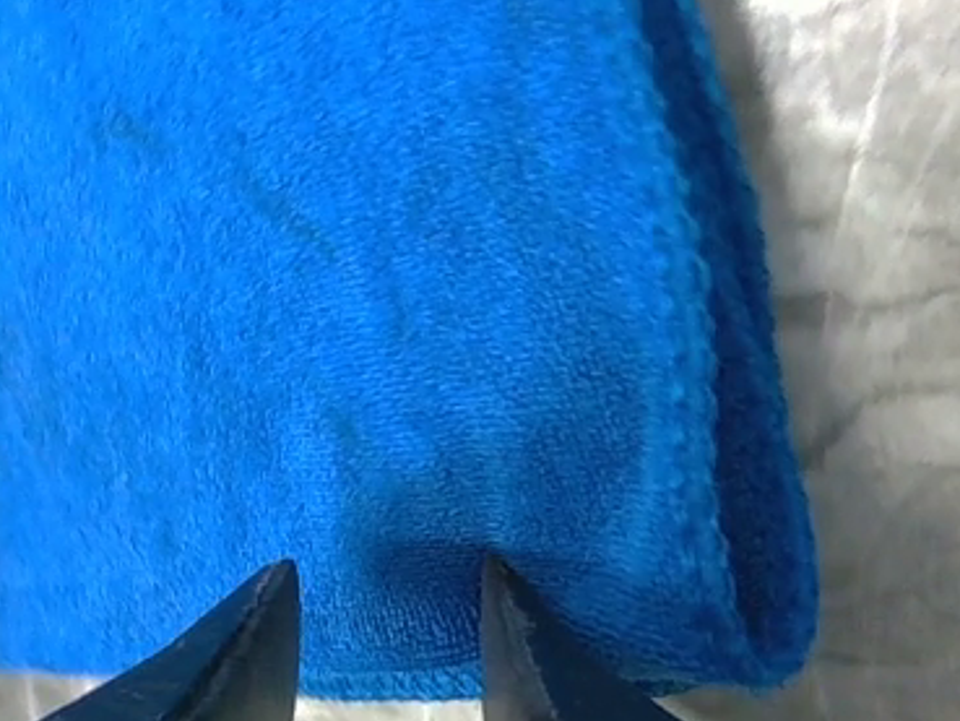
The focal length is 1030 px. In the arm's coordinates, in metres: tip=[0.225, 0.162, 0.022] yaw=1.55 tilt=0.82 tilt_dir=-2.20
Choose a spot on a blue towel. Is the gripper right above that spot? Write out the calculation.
Blue towel: at (186, 217)
Spot straight below the gripper: (420, 573)
Offset right in the image ~ -0.047 m
Offset up in the image ~ 0.047 m
Image right, in the arm's axes = (cos(yaw), sin(yaw)) = (cos(1.55), sin(1.55)) = (0.021, 1.000)
Image up, in the arm's axes = (-sin(yaw), cos(yaw)) = (-1.000, 0.021)
Move = offset right * image right + offset up * image up = -0.047 * (0.021, 1.000) + 0.047 * (-1.000, 0.021) = (-0.048, -0.046) m
New position = tip + move = (0.225, 0.162) + (-0.048, -0.046) = (0.177, 0.116) m
Length of the move = sqrt((-0.048)**2 + (-0.046)**2) = 0.066 m
Lined up (within 0.02 m)? 0.066 >= 0.02, so no
